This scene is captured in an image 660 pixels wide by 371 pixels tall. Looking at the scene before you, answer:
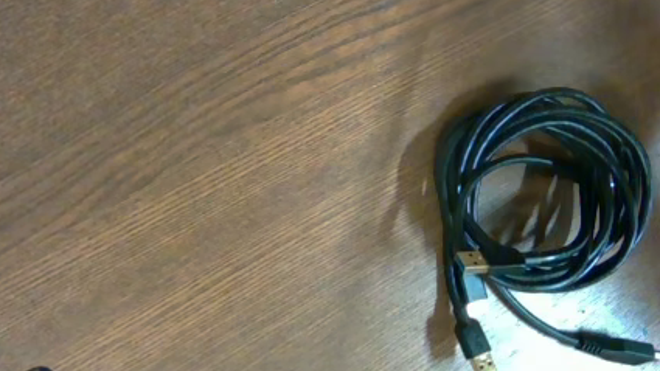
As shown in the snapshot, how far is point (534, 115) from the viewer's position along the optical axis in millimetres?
286

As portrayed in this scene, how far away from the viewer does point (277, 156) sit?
0.900ft

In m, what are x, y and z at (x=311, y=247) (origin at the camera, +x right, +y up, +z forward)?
(-0.010, -0.034, 0.274)

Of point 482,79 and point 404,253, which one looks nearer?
point 404,253

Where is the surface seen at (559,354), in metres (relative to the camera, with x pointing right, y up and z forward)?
(0.141, -0.104, 0.307)

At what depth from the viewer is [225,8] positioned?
10.82 inches

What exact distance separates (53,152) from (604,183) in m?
0.294

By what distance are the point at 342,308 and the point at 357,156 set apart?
0.085 m

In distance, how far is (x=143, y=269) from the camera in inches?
9.94

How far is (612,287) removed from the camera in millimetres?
319

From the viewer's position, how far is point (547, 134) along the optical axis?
11.85 inches

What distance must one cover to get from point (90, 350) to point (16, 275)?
0.168ft

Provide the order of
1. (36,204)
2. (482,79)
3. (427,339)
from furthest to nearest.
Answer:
(482,79), (427,339), (36,204)

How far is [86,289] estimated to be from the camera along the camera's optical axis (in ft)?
0.804

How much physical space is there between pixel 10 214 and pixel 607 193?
1.029 feet

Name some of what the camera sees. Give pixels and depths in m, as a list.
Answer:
- coil (545,193): 0.313 m
- gold USB plug (482,362): 0.275 m

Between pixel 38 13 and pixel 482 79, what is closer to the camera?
pixel 38 13

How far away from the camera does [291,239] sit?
27.2 cm
